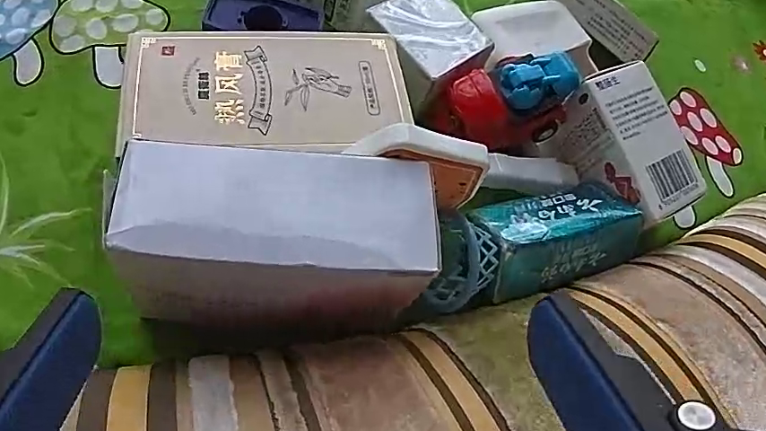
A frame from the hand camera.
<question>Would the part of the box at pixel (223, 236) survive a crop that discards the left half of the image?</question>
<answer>no</answer>
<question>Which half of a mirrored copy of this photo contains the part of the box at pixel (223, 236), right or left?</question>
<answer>right</answer>
